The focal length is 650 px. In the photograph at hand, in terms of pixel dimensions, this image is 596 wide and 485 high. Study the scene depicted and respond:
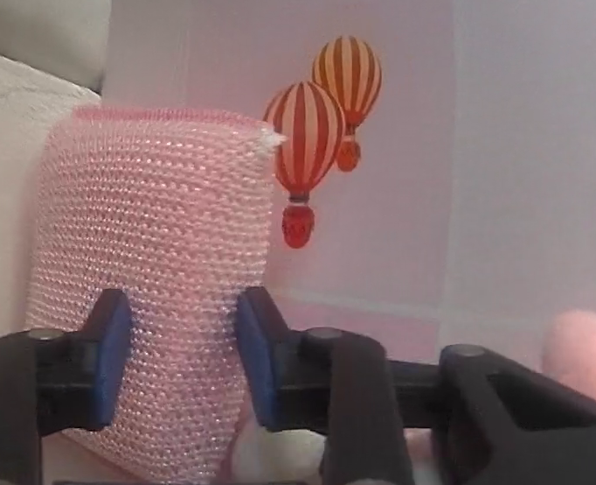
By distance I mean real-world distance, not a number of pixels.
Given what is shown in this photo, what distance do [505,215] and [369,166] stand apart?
0.136 feet

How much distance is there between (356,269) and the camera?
181 millimetres

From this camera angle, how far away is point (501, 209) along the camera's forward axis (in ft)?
0.532

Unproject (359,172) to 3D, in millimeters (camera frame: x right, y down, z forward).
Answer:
(18, -20, 182)

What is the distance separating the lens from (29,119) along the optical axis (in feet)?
0.845

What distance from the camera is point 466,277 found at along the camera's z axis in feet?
0.542

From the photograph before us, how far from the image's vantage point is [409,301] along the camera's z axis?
0.565ft

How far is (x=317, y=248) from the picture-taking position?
187 mm

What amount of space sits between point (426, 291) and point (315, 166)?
0.049 meters

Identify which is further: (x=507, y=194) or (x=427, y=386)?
(x=507, y=194)

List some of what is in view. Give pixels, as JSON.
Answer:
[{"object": "pink knitted sponge", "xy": [154, 248]}]

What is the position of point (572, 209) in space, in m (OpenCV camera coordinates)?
(0.069, -0.006, 0.153)

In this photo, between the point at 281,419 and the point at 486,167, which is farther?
the point at 486,167

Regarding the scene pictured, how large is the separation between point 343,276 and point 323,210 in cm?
2.0

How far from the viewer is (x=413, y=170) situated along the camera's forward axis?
6.86 inches

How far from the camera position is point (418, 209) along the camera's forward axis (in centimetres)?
17.3

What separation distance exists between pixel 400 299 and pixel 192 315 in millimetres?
63
